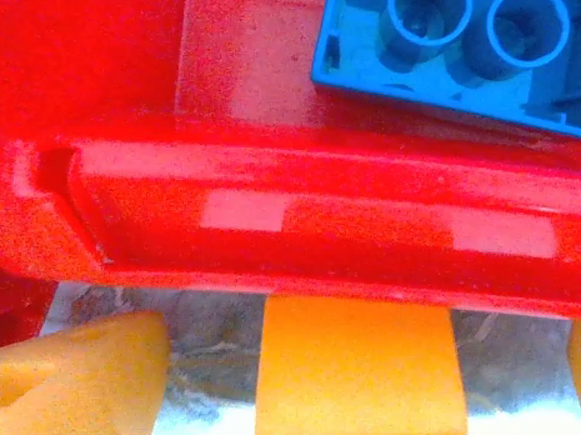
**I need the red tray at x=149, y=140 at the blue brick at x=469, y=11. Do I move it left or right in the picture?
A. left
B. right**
B

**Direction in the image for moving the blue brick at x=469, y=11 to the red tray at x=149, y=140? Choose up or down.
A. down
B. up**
A

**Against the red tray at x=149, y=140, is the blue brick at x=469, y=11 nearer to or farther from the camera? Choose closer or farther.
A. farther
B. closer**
A

